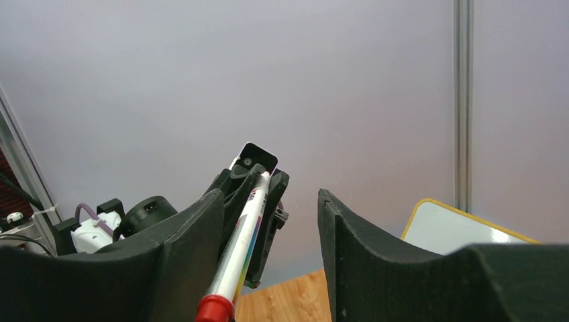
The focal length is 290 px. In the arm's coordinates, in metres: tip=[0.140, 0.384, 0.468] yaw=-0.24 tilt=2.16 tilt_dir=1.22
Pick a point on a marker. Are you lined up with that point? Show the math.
Marker: at (216, 306)
Where the gripper would land if it went straight down: (271, 201)
Error right in the image ≈ -0.012 m
Error up in the image ≈ -0.072 m
Image right, in the arm's axes = (cos(yaw), sin(yaw)) = (cos(-0.24), sin(-0.24)) = (0.971, -0.238)
Image up, in the arm's axes = (-sin(yaw), cos(yaw)) = (0.238, 0.971)
Move = error right · image right + error up · image up = -0.012 · (0.971, -0.238) + (-0.072) · (0.238, 0.971) = (-0.029, -0.067) m
Goal = tip + move = (0.140, 0.384) + (-0.029, -0.067) = (0.111, 0.317) m
Distance to move = √((-0.029)² + (-0.067)²) = 0.073 m
Lined up (within 0.02 m)? 0.073 ≥ 0.02, so no
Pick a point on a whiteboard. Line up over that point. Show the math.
Whiteboard: at (443, 228)
Where the gripper would land if it went straight down: (271, 201)
Error right in the image ≈ 0.235 m
Error up in the image ≈ 0.277 m, after correcting for the viewing angle (in raw pixels, the point is below the landing spot)
Image right, in the arm's axes = (cos(yaw), sin(yaw)) = (cos(-0.24), sin(-0.24)) = (0.971, -0.238)
Image up, in the arm's axes = (-sin(yaw), cos(yaw)) = (0.238, 0.971)
Move = error right · image right + error up · image up = 0.235 · (0.971, -0.238) + 0.277 · (0.238, 0.971) = (0.294, 0.213) m
Goal = tip + move = (0.140, 0.384) + (0.294, 0.213) = (0.434, 0.597) m
Distance to move = √(0.294² + 0.213²) = 0.363 m
Lined up before the move (within 0.02 m)? 0.363 ≥ 0.02, so no
